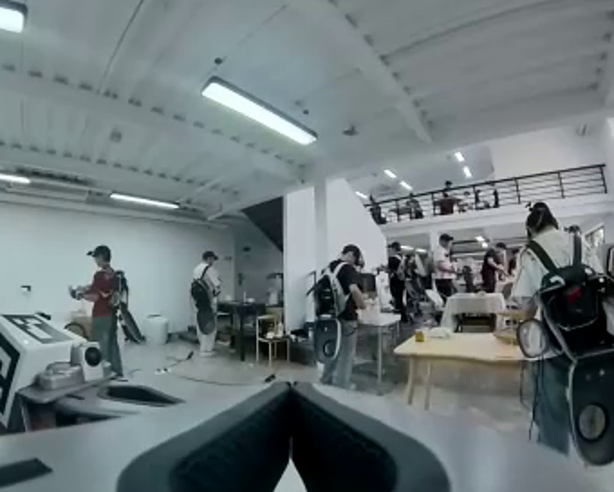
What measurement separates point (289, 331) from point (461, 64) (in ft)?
12.827

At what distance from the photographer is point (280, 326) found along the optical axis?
4.009 meters

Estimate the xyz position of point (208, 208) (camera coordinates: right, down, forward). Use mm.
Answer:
(-1927, -737, 5129)

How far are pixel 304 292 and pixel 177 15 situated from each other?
3848 millimetres

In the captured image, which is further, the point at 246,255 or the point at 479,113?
the point at 246,255

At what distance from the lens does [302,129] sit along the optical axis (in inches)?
91.29

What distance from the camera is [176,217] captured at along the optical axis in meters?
4.881

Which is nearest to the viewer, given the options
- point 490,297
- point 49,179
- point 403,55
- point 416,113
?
point 403,55

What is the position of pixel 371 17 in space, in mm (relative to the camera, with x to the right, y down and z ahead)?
(427, -1481, 1460)

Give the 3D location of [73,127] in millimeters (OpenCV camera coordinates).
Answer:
(-2538, -1324, 2278)

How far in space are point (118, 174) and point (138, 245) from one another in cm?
147.2

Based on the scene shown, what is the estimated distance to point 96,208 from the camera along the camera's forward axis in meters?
3.973

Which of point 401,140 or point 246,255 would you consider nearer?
point 401,140

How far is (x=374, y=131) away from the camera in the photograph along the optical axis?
2.959 m

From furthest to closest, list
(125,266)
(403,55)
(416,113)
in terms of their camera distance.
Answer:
1. (125,266)
2. (416,113)
3. (403,55)

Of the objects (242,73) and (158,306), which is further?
(158,306)

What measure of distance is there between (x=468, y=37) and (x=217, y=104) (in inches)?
84.87

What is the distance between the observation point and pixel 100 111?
1.957 metres

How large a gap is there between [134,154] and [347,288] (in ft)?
10.339

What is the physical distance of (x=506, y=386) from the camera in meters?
2.181

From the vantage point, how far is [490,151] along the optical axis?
656.8 cm

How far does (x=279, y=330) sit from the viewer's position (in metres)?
3.918

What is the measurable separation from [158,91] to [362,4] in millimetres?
1785
